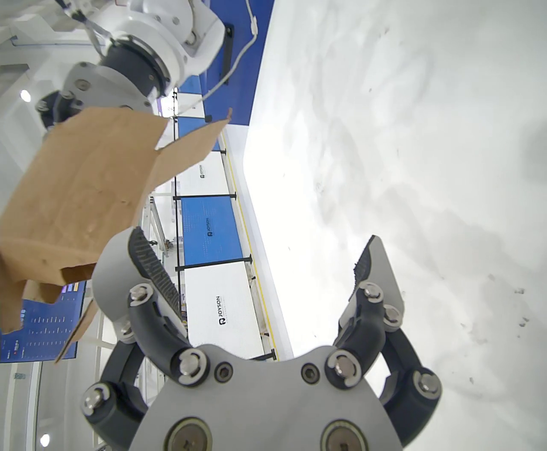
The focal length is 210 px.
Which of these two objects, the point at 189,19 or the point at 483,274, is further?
the point at 189,19

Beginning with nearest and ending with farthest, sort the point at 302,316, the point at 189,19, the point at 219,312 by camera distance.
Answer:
the point at 189,19, the point at 302,316, the point at 219,312

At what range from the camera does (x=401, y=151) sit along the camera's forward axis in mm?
195

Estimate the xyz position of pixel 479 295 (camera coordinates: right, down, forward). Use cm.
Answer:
(16.1, 4.9, 14.3)

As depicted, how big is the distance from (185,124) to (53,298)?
5502 mm

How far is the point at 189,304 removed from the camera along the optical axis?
2760 millimetres

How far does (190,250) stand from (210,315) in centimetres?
103.8

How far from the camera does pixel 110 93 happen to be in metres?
0.173

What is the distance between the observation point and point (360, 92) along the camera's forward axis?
0.233 meters

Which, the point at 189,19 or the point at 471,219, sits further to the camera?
the point at 189,19

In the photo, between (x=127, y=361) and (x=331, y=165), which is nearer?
(x=127, y=361)

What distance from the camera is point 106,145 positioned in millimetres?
144

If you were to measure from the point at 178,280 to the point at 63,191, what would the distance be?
313.7 cm

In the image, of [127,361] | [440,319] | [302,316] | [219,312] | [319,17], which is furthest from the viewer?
[219,312]

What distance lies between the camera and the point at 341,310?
30.1 cm

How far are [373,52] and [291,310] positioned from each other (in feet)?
1.490

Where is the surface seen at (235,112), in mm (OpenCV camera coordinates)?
(-103, -393, 667)

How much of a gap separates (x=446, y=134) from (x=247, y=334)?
2.989 metres

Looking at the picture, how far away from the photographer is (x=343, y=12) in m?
0.237

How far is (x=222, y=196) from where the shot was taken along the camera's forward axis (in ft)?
12.842

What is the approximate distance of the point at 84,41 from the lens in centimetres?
521.0

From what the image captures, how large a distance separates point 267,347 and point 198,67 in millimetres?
3040

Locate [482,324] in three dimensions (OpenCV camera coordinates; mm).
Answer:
(164, 71, 141)
